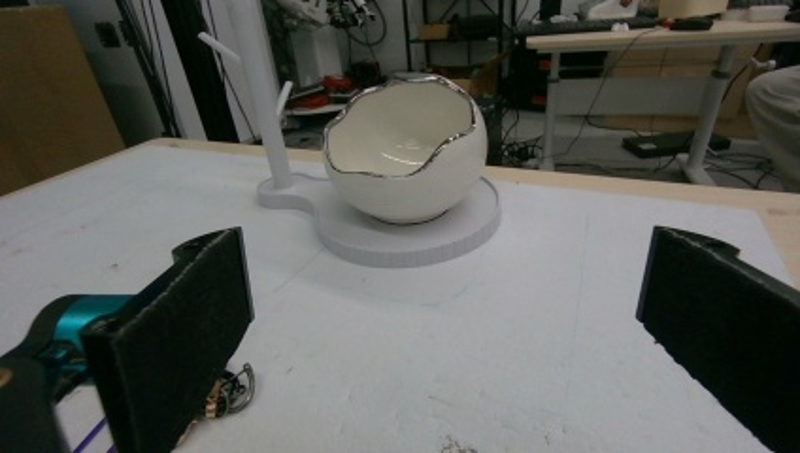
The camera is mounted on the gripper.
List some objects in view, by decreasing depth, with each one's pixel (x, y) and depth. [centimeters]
- brown cardboard box: [427, 31], 272.0 cm
- black metal shelf: [502, 36], 268.3 cm
- brown cardboard box: [478, 80], 251.7 cm
- brown cardboard box: [55, 119], 163.3 cm
- white desk: [727, 34], 109.1 cm
- white ceramic bowl: [412, 150], 38.7 cm
- white mug tree stand: [351, 234], 33.8 cm
- white desk: [531, 338], 24.4 cm
- small metal keychain: [227, 395], 22.2 cm

